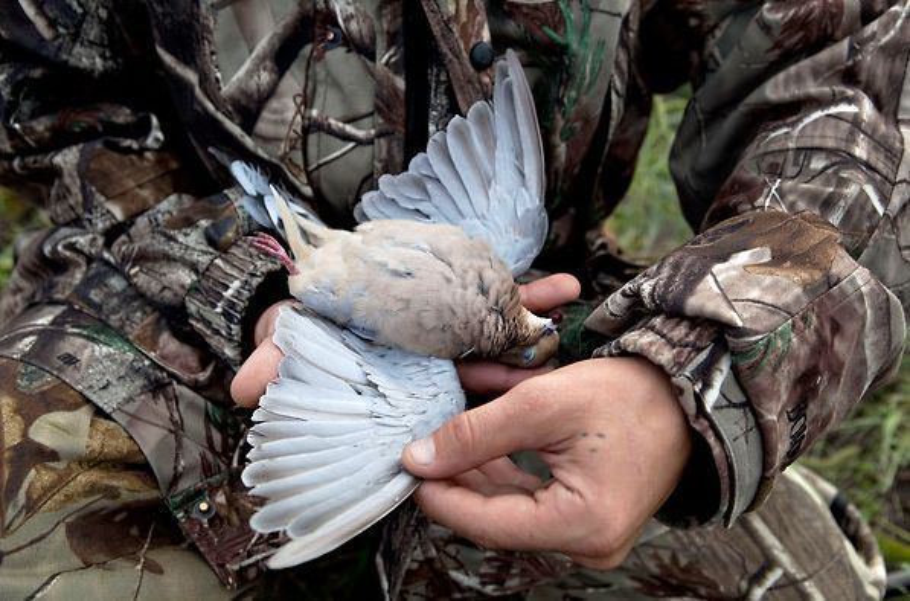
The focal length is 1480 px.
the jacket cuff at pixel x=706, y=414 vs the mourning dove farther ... The mourning dove
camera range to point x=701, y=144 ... 971 mm
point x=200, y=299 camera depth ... 904 mm
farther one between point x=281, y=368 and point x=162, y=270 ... Point x=162, y=270
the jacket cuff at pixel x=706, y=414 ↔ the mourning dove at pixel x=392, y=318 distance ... 205 mm
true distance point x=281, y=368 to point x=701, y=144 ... 341 mm
